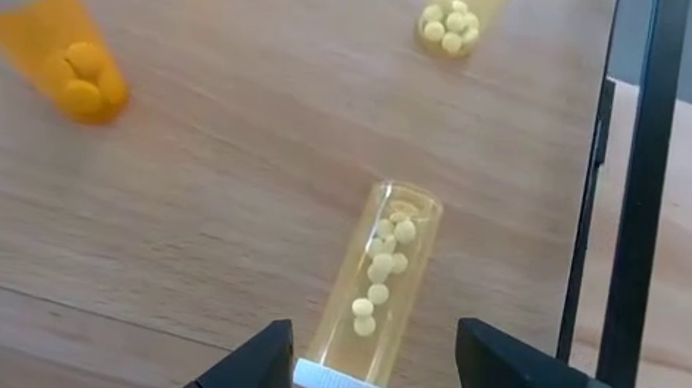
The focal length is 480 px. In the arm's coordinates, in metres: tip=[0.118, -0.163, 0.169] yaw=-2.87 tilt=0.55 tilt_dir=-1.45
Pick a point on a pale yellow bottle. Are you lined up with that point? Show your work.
Pale yellow bottle: at (346, 365)
Where the gripper would land: (362, 338)
Offset right in the image ≈ -0.004 m
Offset up in the image ≈ -0.008 m
Image right, in the arm's axes = (cos(yaw), sin(yaw)) = (cos(-2.87), sin(-2.87)) = (-0.963, -0.268)
Image up, in the arm's axes = (-sin(yaw), cos(yaw)) = (0.268, -0.963)
Move = offset right · image right + offset up · image up = -0.004 · (-0.963, -0.268) + (-0.008) · (0.268, -0.963) = (0.002, 0.009) m
New position = tip + move = (0.118, -0.163) + (0.002, 0.009) = (0.120, -0.154) m
Distance to move = √(0.002² + 0.009²) = 0.009 m
Lined up (within 0.02 m)? 0.009 < 0.02, so yes
